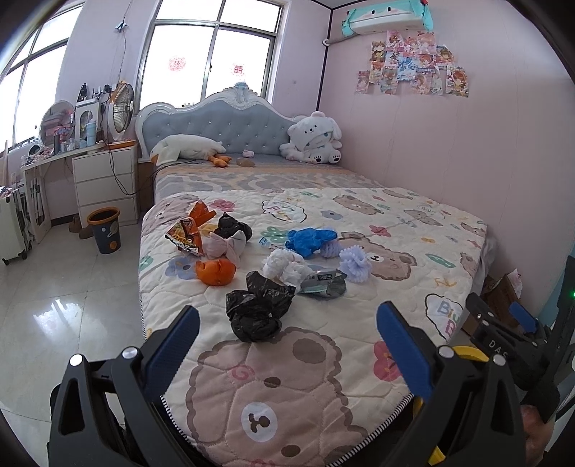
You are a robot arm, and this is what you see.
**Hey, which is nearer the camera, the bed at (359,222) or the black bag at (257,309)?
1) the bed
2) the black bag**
2) the black bag

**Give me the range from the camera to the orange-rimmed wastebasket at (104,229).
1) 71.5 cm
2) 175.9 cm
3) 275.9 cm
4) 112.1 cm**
4) 112.1 cm

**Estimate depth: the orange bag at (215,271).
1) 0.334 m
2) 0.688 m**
1) 0.334 m

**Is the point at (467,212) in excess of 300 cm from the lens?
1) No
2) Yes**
1) No

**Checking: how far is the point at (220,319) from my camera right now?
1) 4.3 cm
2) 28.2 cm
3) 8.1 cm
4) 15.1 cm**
2) 28.2 cm

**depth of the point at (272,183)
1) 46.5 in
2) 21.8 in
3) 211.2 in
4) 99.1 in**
1) 46.5 in

